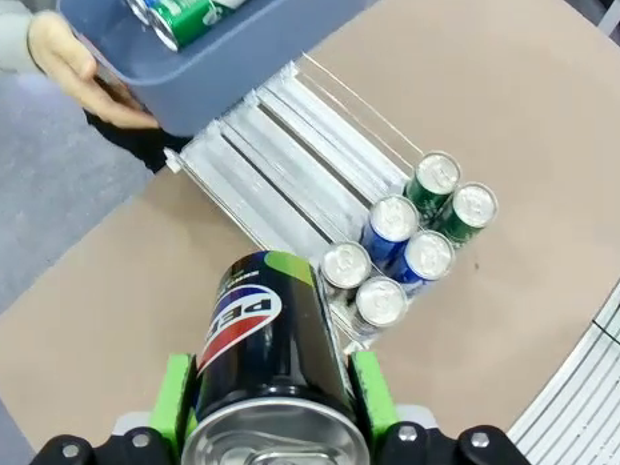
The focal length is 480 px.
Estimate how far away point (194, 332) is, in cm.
61.0
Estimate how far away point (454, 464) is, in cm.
9.5
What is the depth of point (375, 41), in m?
0.730
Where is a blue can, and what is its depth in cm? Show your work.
Pixel: (394, 217)
Edges: (371, 212), (404, 245)
Apparent size = √((404 - 371)² + (245 - 212)²) = 47 px
Real size ≈ 4.9 cm
Depth = focal length · real size / apparent size = 480 · 4.9 / 47 = 50.0 cm
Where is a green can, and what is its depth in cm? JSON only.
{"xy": [467, 213], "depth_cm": 48.9}
